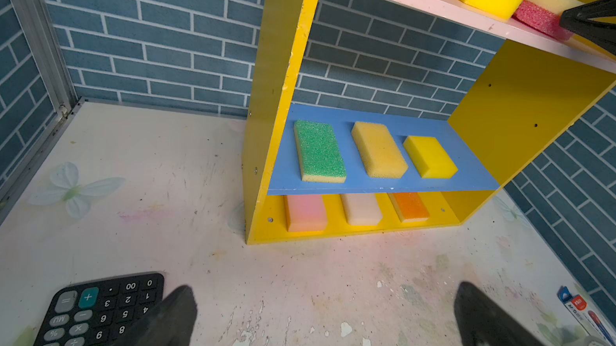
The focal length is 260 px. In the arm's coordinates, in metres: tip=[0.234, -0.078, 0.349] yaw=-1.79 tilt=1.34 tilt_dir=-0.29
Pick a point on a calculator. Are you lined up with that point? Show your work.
Calculator: pixel (97, 313)
Going straight down, the gripper lands: below the image
Offset right in the image ≈ -0.175 m
Offset up in the image ≈ 0.084 m
Image right, in the arm's axes = (cos(yaw), sin(yaw)) = (cos(-1.79), sin(-1.79)) = (-0.217, -0.976)
Image up, in the arm's axes = (-sin(yaw), cos(yaw)) = (0.976, -0.217)
Move = offset right × image right + offset up × image up = -0.175 × (-0.217, -0.976) + 0.084 × (0.976, -0.217) = (0.120, 0.153) m
Goal = tip + move = (0.234, -0.078) + (0.120, 0.153) = (0.354, 0.075) m
Length of the move = √(0.120² + 0.153²) = 0.194 m
Lined up (within 0.02 m)? 0.194 ≥ 0.02, so no
